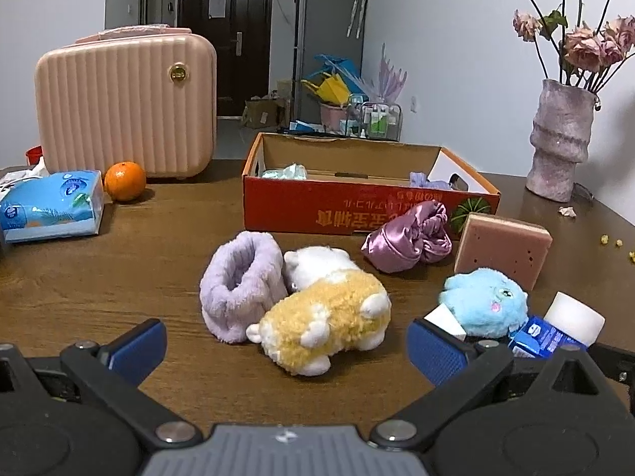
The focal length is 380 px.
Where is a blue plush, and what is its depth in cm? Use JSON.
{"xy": [484, 300], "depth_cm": 29.7}
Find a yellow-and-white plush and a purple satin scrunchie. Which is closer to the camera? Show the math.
Yellow-and-white plush: pixel (341, 311), depth ≈ 26.3 cm
Purple satin scrunchie: pixel (414, 236), depth ≈ 38.3 cm
Depths: 26.3 < 38.3
Answer: yellow-and-white plush
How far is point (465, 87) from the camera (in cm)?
137.1
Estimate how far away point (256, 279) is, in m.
0.29
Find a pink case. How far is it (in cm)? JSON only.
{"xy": [134, 93], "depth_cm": 51.8}
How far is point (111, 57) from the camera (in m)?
0.49
